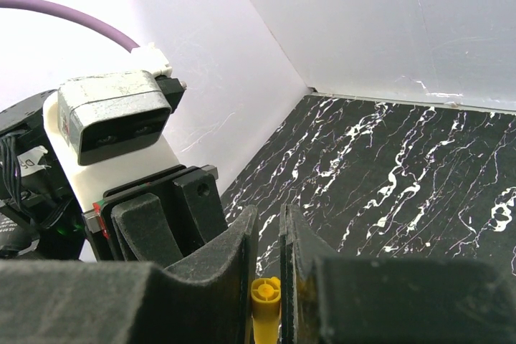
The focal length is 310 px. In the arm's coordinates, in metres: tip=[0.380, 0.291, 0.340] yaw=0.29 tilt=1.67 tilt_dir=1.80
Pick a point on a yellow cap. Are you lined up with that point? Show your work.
Yellow cap: at (265, 286)
Going straight down, the gripper lands: below the picture
Offset right in the picture ≈ 0.009 m
Offset up in the picture ≈ -0.047 m (measured in the arm's xy plane; from this camera angle, the point appears above the landing spot)
Picture right, in the arm's axes = (cos(yaw), sin(yaw)) = (cos(0.29), sin(0.29)) = (0.958, 0.286)
Picture up, in the arm's axes = (-sin(yaw), cos(yaw)) = (-0.286, 0.958)
Move = offset right × picture right + offset up × picture up = 0.009 × (0.958, 0.286) + (-0.047) × (-0.286, 0.958) = (0.022, -0.042) m
Target = tip + move = (0.380, 0.291) + (0.022, -0.042) = (0.402, 0.249) m
Length of the move = √(0.022² + (-0.042)²) = 0.047 m
Lined up (within 0.02 m)? 0.047 ≥ 0.02, so no
